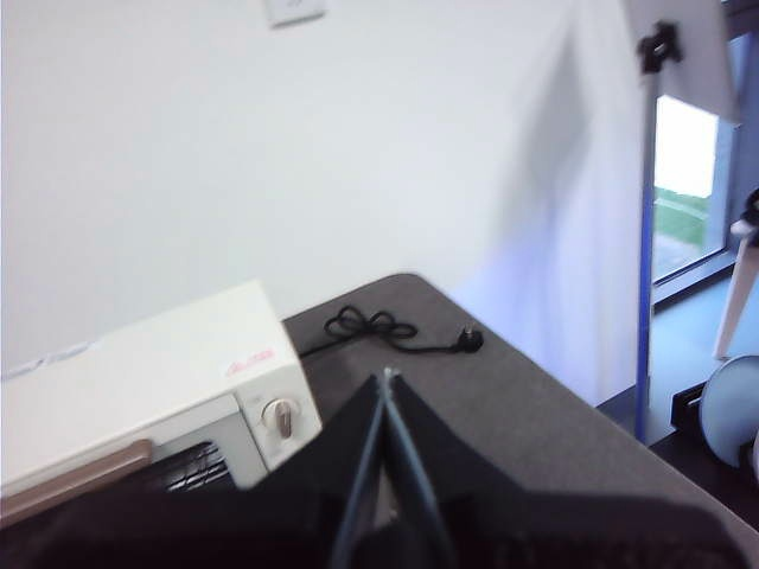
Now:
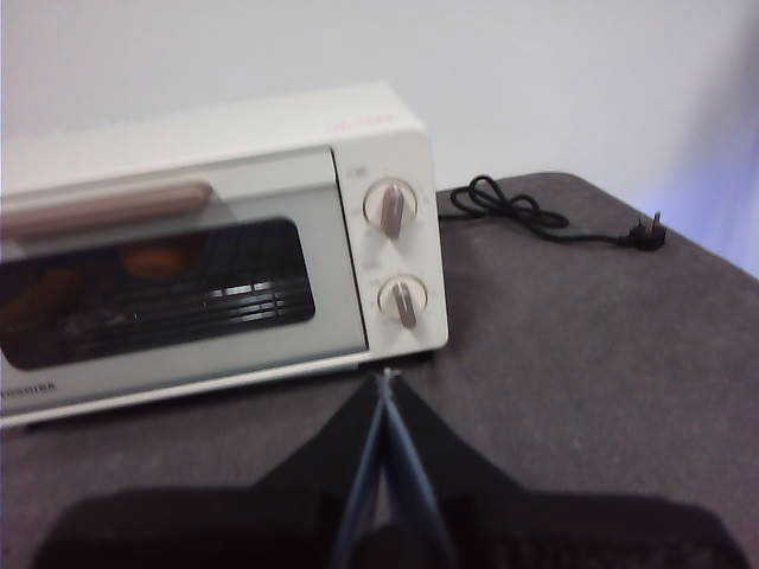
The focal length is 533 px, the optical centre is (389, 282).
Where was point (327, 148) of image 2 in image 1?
[231, 392]
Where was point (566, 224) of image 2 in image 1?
[415, 333]
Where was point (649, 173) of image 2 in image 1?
[474, 258]
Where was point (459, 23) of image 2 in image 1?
[305, 184]
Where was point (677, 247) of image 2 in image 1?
[491, 345]
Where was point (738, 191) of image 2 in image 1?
[542, 256]
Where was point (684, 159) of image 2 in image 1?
[498, 243]
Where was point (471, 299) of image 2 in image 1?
hidden
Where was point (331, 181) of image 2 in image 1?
[236, 411]
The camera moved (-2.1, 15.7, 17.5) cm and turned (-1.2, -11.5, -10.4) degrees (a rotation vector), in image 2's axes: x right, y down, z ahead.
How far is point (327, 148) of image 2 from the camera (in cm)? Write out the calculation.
In image 1: (231, 392)
Lens distortion: small
Corrected for the turn = (231, 392) rotated by (1.2, 11.5, 10.4) degrees = (327, 357)
Disparity in y = 357 - 148 = 209 px
Pixels from centre = 357 - 282 = 75 px
Depth = (focal length * move down - pixels from centre * move ahead) / disparity = (533 * 15.7 - 75 * 17.5) / 209 = (8368.1 - 1312.5) / 209 = 7055.6 / 209 = 33.8 cm
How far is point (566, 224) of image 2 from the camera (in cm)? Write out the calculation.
In image 1: (415, 333)
Lens distortion: small
Corrected for the turn = (415, 333) rotated by (1.2, 11.5, 10.4) degrees = (515, 337)
Disparity in y = 337 - 224 = 113 px
Pixels from centre = 337 - 282 = 55 px
Depth = (focal length * move down - pixels from centre * move ahead) / disparity = (533 * 15.7 - 55 * 17.5) / 113 = (8368.1 - 962.5) / 113 = 7405.6 / 113 = 65.5 cm
